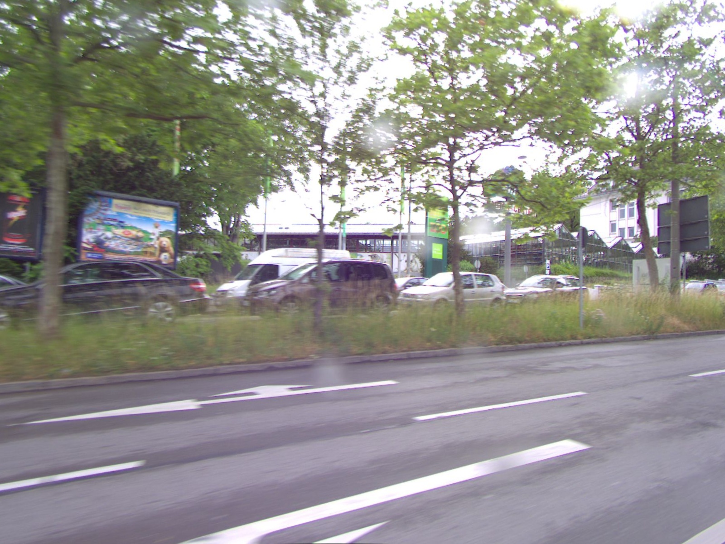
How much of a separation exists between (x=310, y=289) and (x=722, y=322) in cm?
1540

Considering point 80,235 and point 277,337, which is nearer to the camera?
point 277,337

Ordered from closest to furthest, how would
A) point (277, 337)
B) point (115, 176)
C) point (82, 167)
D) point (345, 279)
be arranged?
point (277, 337), point (345, 279), point (82, 167), point (115, 176)

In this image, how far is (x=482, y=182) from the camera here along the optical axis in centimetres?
1208

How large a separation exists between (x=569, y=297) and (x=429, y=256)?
16.1 meters

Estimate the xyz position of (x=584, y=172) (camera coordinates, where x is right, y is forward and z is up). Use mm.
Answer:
(8451, 17630, 3633)

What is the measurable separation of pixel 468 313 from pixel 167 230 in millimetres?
13928

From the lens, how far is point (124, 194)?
17.7 meters

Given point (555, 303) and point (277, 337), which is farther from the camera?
point (555, 303)

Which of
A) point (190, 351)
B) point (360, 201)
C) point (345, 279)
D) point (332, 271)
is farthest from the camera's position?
point (360, 201)

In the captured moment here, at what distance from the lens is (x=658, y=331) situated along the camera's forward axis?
47.6 ft

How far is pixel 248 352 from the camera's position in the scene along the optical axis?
318 inches

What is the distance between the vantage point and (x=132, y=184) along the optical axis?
1826 cm

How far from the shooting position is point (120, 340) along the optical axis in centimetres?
753

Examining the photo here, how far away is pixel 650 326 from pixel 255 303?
1225 cm

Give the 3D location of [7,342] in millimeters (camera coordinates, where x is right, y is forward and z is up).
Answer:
(-5549, 6647, -1055)

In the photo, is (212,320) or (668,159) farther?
(668,159)

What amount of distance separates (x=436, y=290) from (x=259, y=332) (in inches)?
251

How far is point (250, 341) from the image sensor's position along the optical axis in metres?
8.43

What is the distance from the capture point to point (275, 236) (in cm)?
7395

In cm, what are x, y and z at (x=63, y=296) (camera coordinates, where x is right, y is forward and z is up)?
(-573, 823, -45)

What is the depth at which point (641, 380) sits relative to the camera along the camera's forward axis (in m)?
7.33

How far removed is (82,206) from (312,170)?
483 inches
